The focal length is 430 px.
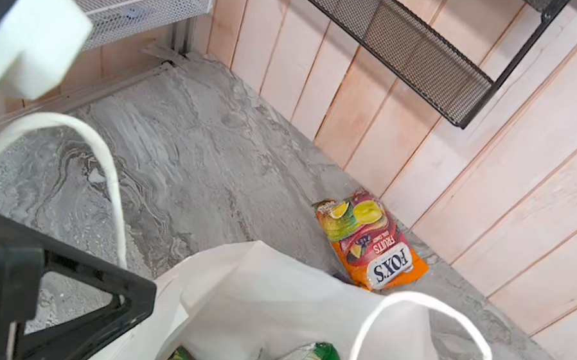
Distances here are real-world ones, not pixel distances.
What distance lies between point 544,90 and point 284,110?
375mm

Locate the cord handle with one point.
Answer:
(407,297)

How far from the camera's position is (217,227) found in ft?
1.825

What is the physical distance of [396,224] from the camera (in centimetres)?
61.4

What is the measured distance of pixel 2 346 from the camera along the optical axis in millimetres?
106

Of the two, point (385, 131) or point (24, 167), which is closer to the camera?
point (24, 167)

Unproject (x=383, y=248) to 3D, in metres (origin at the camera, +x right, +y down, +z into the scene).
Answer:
(0.126, 0.088, 0.568)

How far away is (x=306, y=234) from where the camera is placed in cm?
59.3

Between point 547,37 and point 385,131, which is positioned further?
point 385,131

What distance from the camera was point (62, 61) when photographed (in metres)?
0.140

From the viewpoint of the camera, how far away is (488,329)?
1.934ft

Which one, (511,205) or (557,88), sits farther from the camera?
(511,205)

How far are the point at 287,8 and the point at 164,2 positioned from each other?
17.8cm

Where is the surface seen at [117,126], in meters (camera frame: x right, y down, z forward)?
(-0.236, -0.065, 0.610)

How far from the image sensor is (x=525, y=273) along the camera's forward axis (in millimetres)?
576

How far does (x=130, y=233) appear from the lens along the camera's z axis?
513mm

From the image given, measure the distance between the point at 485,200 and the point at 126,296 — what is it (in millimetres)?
516

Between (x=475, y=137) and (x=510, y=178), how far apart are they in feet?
0.219
